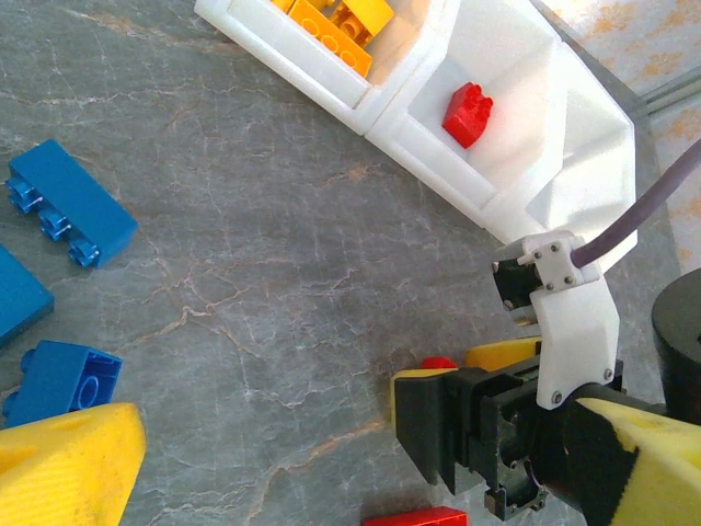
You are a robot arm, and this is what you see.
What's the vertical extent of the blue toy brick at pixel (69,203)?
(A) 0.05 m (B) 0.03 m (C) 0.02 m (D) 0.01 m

B

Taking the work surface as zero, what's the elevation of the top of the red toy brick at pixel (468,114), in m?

0.03 m

